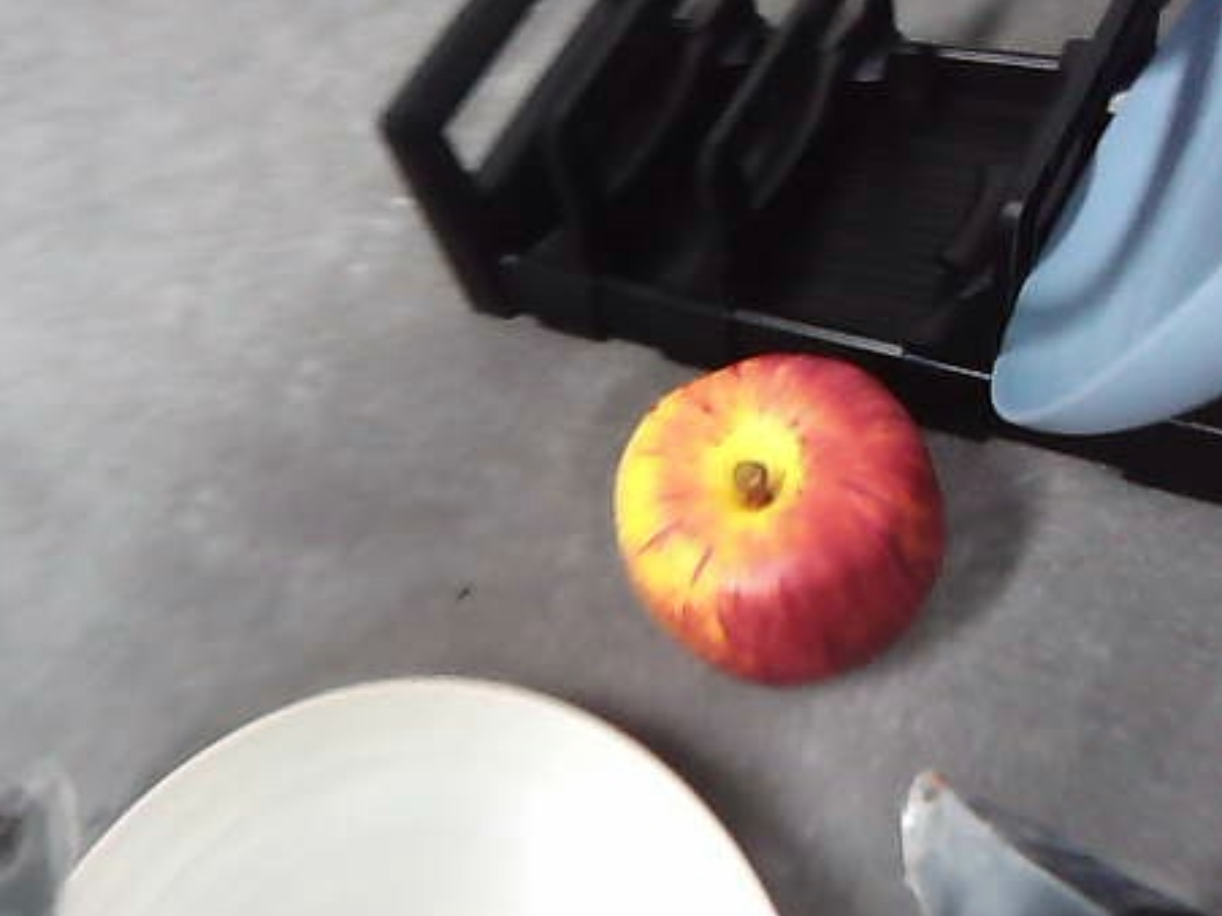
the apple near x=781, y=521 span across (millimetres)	66
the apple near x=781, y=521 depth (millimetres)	249
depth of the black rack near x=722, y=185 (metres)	0.293
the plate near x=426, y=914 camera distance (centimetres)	30.1
